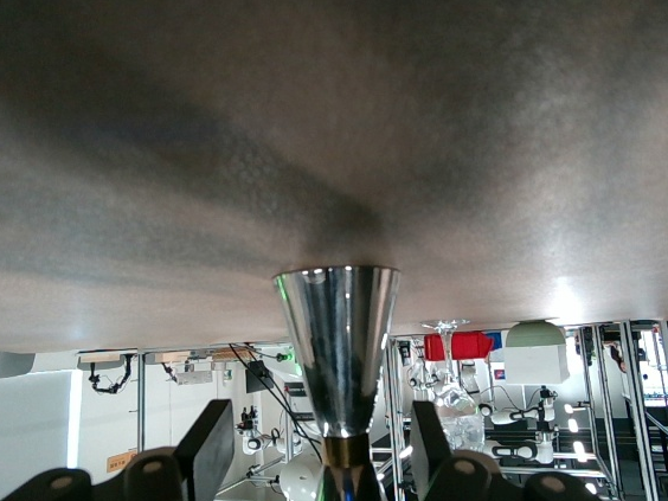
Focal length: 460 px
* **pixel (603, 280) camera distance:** 216 millimeters
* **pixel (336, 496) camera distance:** 127 millimeters
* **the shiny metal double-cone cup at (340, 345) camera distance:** 135 millimeters
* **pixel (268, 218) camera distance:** 80 millimeters
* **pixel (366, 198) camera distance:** 73 millimeters
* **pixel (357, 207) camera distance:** 77 millimeters
